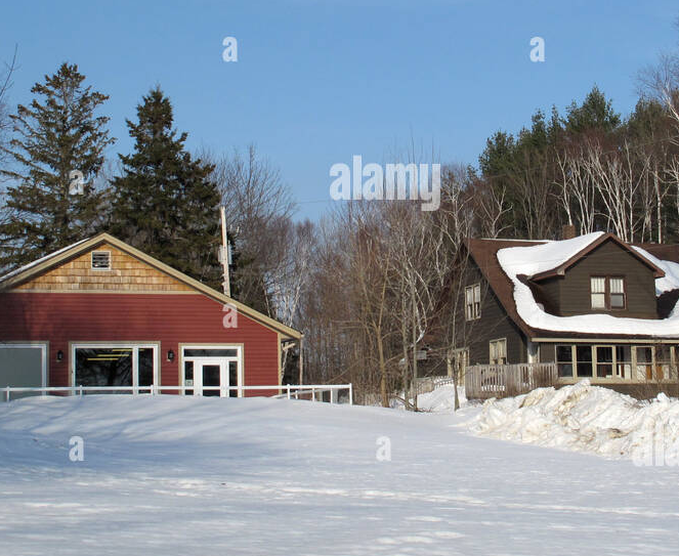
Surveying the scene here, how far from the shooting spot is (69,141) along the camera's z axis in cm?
5812

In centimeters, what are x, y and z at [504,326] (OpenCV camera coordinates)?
(699, 202, 4544)

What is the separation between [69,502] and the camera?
12.4 metres

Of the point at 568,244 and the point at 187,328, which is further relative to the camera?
the point at 568,244

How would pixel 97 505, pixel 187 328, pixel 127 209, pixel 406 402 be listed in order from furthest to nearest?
pixel 127 209 > pixel 406 402 > pixel 187 328 > pixel 97 505

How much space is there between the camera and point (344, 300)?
175ft

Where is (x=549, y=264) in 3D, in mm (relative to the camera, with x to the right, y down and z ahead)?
(8956, -575, 45584)

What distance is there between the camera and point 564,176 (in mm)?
63593

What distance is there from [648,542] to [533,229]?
56212mm

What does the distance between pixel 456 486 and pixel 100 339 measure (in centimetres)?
1955

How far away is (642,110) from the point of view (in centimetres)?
6715

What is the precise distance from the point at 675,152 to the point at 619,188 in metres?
4.20

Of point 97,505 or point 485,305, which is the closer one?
point 97,505

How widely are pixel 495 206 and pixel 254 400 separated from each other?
40.8 metres

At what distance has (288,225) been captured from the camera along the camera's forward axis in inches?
2800

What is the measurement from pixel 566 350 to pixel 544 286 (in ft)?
10.7

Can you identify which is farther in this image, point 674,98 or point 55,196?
point 55,196

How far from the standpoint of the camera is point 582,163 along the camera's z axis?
61014 mm

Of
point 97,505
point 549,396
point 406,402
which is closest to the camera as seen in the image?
point 97,505

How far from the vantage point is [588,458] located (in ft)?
72.3

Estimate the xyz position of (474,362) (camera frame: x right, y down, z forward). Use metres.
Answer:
(6.12, 3.82, 48.65)

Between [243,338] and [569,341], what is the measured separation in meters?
14.3

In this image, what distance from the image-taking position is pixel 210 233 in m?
53.7
